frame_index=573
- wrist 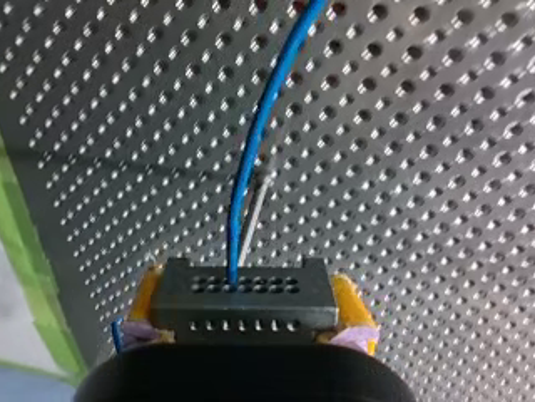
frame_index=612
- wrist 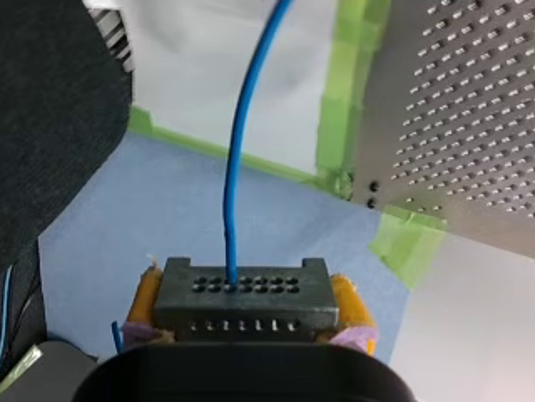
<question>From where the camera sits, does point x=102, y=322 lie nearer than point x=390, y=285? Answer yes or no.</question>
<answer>No</answer>
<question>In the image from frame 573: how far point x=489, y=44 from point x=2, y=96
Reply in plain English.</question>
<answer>Just about 30 cm.</answer>
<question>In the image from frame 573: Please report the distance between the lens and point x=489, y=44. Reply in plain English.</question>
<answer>About 26 cm from the camera.</answer>
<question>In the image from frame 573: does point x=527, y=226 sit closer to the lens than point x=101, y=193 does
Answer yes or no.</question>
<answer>Yes</answer>
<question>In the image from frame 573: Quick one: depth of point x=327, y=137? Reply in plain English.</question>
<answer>Roughly 31 cm.</answer>
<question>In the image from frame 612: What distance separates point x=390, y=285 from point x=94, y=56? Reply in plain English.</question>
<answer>Straight line: 55 cm.</answer>
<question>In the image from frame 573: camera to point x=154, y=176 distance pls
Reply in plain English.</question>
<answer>The camera is 36 cm from point x=154, y=176.</answer>
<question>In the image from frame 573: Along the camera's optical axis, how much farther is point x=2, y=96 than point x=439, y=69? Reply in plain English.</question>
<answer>About 7 cm further away.</answer>
